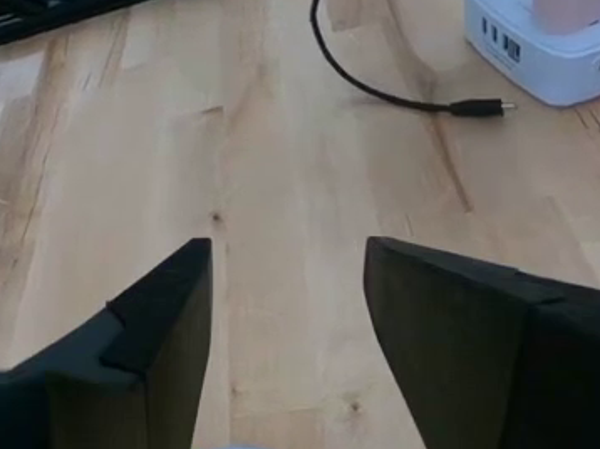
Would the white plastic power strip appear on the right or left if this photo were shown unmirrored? Right.
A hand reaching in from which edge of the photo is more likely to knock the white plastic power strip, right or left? Right.
